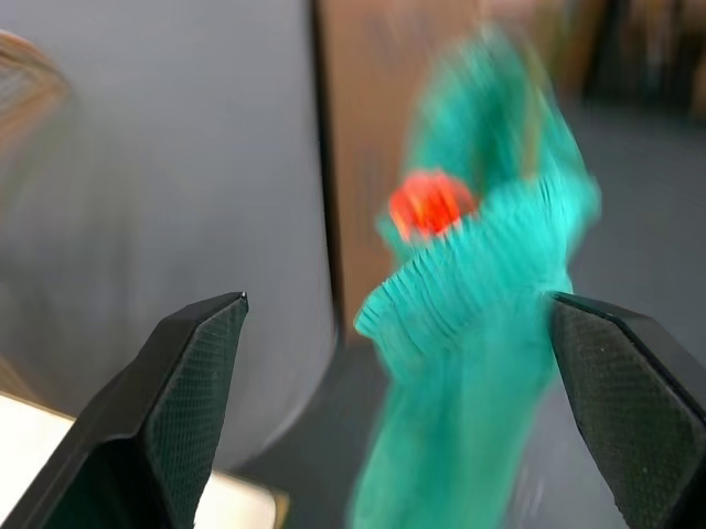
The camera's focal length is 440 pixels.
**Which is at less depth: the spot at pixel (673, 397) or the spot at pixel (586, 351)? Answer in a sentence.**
Of the spot at pixel (673, 397) and the spot at pixel (586, 351), the one in front from the camera's view is the spot at pixel (673, 397).

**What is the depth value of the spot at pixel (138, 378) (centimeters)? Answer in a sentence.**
The depth of the spot at pixel (138, 378) is 6.7 centimetres.

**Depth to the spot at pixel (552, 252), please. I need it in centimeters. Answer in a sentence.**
In this image, the depth of the spot at pixel (552, 252) is roughly 10.6 centimetres.

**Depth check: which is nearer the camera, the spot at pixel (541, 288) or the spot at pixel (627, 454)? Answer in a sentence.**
Of the spot at pixel (541, 288) and the spot at pixel (627, 454), nearest the camera position is the spot at pixel (627, 454).

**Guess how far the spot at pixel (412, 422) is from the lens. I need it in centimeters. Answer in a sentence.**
The picture puts the spot at pixel (412, 422) at a depth of 12.0 centimetres.

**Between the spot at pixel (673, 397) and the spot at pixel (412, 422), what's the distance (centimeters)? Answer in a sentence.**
distance from the spot at pixel (673, 397) to the spot at pixel (412, 422) is roughly 6.8 centimetres

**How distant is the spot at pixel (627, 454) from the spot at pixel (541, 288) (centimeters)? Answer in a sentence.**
The 3D distance between the spot at pixel (541, 288) and the spot at pixel (627, 454) comes to 4.1 centimetres.

